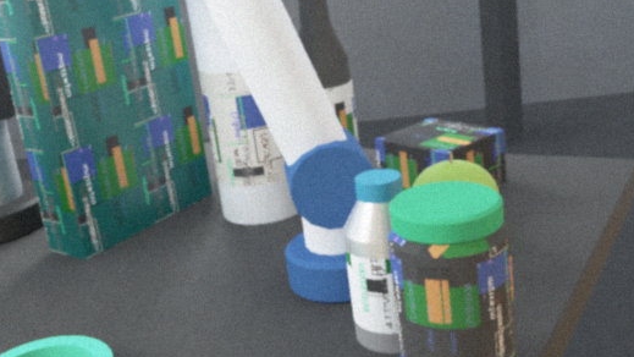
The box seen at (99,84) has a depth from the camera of 73.5 cm.
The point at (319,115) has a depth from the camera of 57.4 cm.
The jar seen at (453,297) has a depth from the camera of 42.8 cm.
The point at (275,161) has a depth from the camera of 76.3 cm.
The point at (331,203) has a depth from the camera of 58.1 cm.
